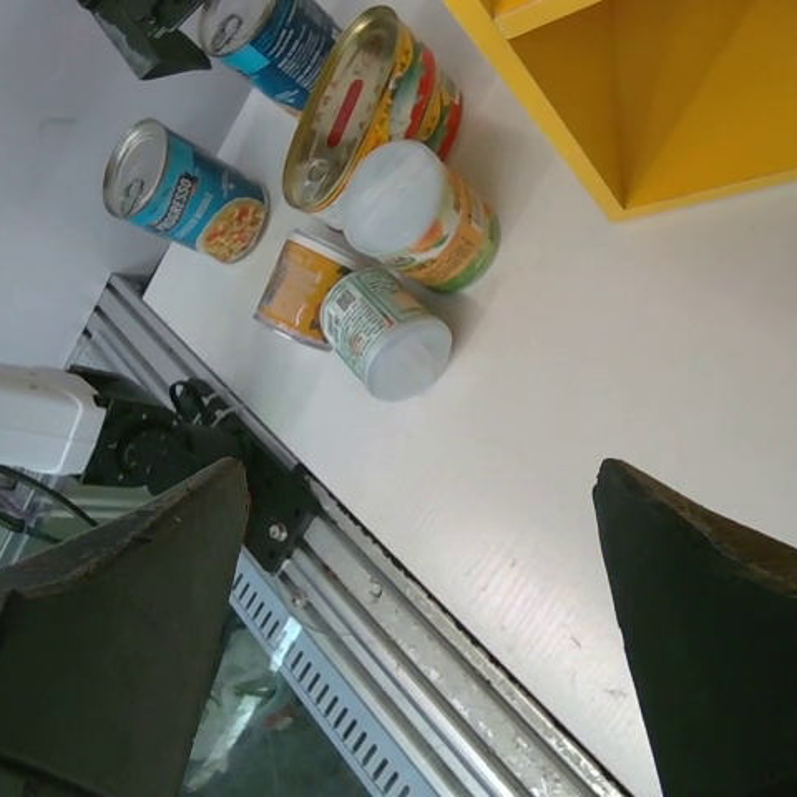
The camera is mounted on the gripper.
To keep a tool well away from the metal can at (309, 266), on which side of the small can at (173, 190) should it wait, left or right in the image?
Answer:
Left.
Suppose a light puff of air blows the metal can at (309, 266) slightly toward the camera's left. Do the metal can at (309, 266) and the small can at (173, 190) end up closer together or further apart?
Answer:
Closer together.
